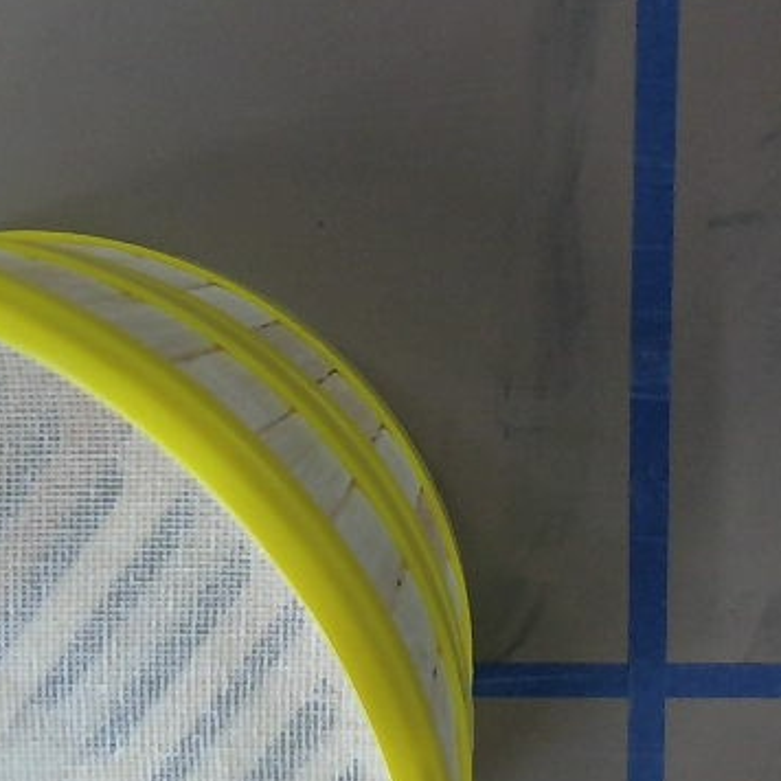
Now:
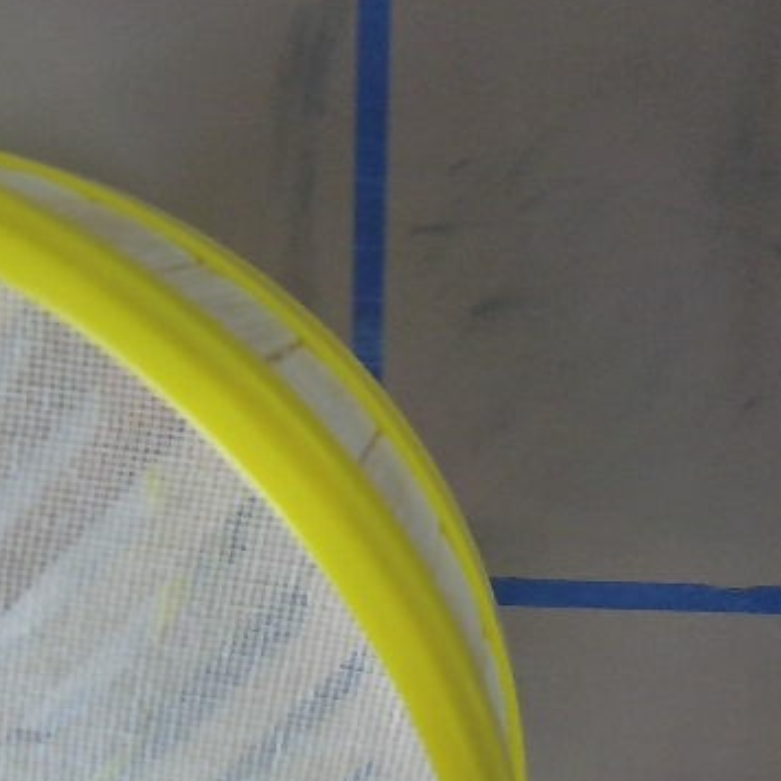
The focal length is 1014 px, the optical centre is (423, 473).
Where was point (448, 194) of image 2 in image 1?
[758, 173]
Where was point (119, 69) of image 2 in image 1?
[332, 39]
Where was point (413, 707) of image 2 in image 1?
moved
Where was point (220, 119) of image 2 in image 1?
[461, 95]
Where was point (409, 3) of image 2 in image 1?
out of view
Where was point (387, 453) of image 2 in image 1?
moved
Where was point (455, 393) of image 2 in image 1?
[765, 430]
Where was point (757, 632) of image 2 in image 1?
out of view
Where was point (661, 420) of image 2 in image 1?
out of view
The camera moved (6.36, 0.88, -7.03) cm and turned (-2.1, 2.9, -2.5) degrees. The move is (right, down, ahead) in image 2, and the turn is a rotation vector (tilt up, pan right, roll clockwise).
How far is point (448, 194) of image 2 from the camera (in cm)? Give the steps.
In image 1: (758, 173)
Lens distortion: small
Corrected for the turn = (758, 173) rotated by (2.1, -2.9, 2.5) degrees = (719, 151)
Disparity in x = 719 - 448 = 271 px
Pixels from centre = 719 - 423 = 296 px
Depth = (focal length · move right - pixels from centre · move ahead) / disparity = (1014 · 6.36 - 296 · (-7.03)) / 271 = (6449.04 - (-2080.88)) / 271 = 8529.92 / 271 = 31.5 cm
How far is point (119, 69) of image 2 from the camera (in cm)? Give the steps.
In image 1: (332, 39)
Lens distortion: small
Corrected for the turn = (332, 39) rotated by (2.1, -2.9, 2.5) degrees = (298, -13)
Disparity in x = 298 - 119 = 179 px
Pixels from centre = 298 - 423 = -125 px
Depth = (focal length · move right - pixels from centre · move ahead) / disparity = (1014 · 6.36 - (-125) · (-7.03)) / 179 = (6449.04 - 878.75) / 179 = 5570.29 / 179 = 31.1 cm
